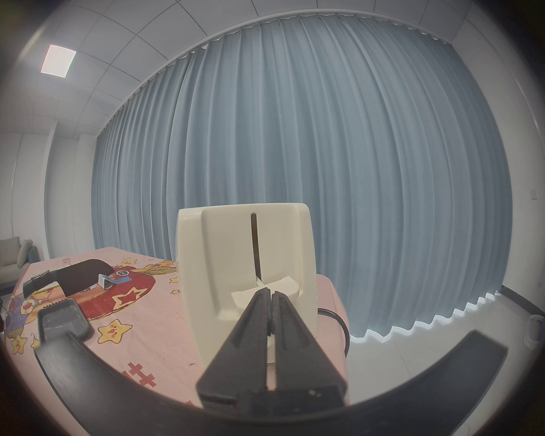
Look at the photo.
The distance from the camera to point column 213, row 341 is 8.7 centimeters.
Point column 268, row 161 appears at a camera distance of 83.4 centimeters.
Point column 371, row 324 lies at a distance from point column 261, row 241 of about 119.7 centimeters.
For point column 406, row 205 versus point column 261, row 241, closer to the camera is point column 261, row 241.
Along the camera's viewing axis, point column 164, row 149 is 101.3 centimeters out.
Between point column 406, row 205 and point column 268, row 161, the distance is 84.6 centimeters.
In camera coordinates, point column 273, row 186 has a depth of 84.2 centimeters.
